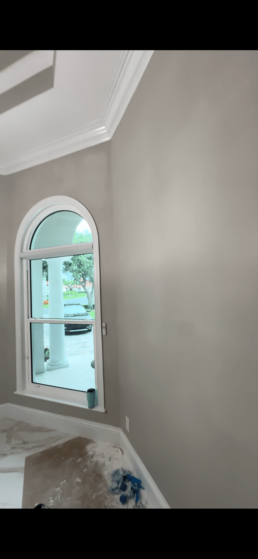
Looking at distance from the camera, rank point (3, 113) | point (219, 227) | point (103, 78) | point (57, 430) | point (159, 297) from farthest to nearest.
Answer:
point (57, 430) > point (3, 113) > point (103, 78) > point (159, 297) > point (219, 227)

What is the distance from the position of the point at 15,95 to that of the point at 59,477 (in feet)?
8.78

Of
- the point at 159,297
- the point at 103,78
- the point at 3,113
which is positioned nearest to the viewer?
the point at 159,297

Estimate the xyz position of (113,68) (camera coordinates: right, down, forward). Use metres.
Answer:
(-0.10, -1.28, 1.58)

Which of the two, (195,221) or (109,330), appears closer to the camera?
(195,221)

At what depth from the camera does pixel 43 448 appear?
2148 mm

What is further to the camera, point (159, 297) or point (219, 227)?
point (159, 297)

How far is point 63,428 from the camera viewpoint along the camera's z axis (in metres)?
2.37

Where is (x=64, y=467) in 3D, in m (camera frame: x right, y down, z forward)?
(-0.47, 1.37, 1.90)

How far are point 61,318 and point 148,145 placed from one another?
1.75 m

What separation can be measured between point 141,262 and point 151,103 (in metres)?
0.84

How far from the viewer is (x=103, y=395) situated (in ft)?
7.13

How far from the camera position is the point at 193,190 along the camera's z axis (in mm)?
1024

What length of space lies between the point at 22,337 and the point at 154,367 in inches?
68.6

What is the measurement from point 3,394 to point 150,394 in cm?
190

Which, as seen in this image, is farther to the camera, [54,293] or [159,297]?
[54,293]

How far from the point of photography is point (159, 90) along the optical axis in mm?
1262

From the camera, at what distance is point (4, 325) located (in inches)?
107

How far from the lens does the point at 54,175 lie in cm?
245

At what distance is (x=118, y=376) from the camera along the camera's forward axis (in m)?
2.11

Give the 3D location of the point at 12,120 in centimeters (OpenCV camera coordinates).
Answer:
(-94, -128, 210)

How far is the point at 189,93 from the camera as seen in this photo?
102cm

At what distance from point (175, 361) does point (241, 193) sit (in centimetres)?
78
